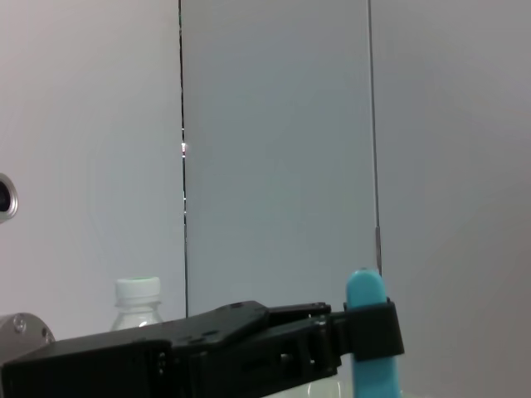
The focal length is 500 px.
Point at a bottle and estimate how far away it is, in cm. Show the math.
Pixel: (137, 293)
Opposite edges: (116, 304), (159, 301)
Span in pixels = sqrt((159 - 116)**2 + (304 - 301)**2) = 43 px
Physical span ~ 3.0 cm
Distance = focal length * physical span / span in pixels = 500 * 3.0 / 43 = 34.9 cm
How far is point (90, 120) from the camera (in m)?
0.768
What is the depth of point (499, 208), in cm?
47.5
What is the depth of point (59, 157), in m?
0.734
